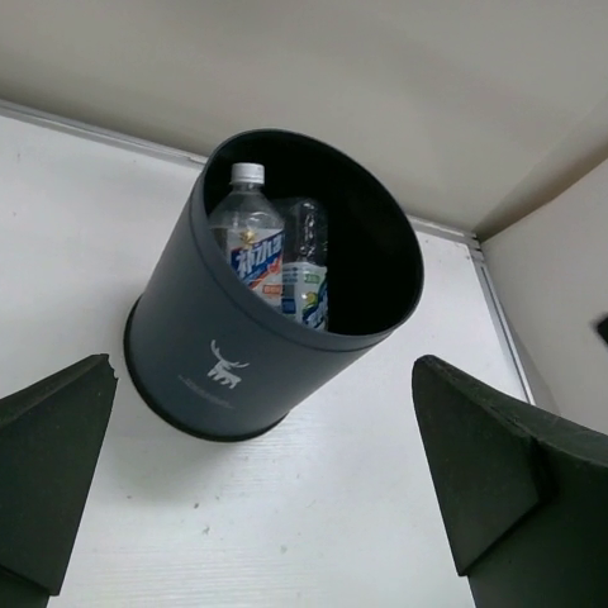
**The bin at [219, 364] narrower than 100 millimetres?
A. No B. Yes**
A

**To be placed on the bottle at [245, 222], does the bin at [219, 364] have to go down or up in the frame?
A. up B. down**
A

